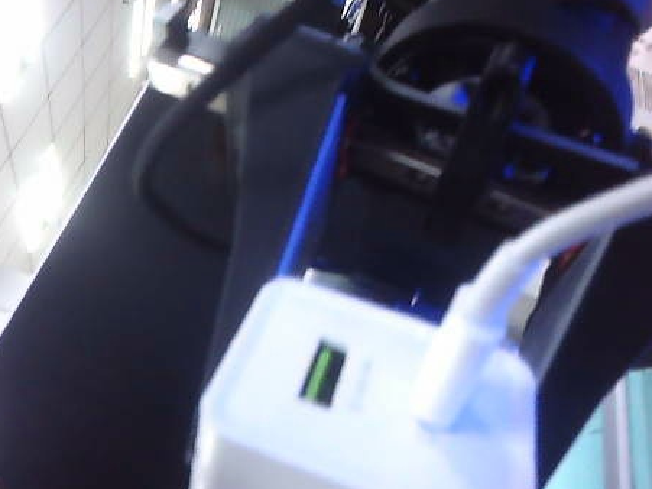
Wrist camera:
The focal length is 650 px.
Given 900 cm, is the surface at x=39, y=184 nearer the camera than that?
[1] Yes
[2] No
[1]
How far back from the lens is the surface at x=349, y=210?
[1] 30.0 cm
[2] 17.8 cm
[2]
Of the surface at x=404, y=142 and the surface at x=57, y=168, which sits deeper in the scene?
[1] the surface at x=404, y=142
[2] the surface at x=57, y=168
[2]
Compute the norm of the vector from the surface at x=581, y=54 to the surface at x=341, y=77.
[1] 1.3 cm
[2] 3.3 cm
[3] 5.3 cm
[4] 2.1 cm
[3]
